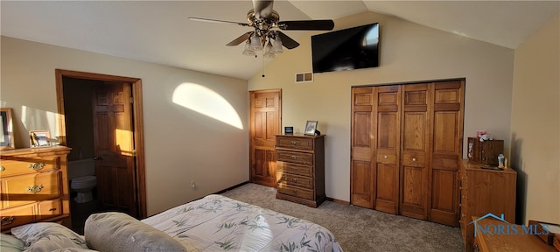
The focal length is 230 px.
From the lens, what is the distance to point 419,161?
324cm

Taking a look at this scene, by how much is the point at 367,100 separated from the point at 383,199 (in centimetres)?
154

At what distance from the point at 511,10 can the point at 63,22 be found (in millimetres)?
3849

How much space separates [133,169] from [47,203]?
108 cm

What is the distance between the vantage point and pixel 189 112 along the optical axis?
12.4ft

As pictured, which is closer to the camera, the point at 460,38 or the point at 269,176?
the point at 460,38

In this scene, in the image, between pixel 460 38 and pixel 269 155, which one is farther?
pixel 269 155

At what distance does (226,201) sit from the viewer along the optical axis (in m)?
2.30

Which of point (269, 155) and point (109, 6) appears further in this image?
point (269, 155)

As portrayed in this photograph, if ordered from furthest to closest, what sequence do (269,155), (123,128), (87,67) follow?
(269,155) > (123,128) > (87,67)

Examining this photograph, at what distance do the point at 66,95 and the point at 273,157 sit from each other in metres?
3.92

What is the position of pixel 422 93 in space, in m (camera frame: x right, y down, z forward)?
(1.96, -0.45, 3.17)

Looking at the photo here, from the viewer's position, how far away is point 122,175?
3363 millimetres

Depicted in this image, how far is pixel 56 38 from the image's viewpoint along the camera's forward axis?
2.35m

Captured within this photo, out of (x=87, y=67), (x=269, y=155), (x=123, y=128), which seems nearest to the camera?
(x=87, y=67)

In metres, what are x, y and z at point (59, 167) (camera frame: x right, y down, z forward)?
(-2.15, 0.40, 2.24)

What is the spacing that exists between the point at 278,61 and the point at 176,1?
2.22 meters

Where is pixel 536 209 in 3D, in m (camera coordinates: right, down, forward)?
(2.13, 0.69, 1.91)

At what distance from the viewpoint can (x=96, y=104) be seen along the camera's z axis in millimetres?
3512

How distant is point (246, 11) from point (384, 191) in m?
3.21

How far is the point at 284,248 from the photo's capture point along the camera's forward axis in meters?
1.52

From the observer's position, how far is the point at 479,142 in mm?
2533

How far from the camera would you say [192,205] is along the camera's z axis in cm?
222
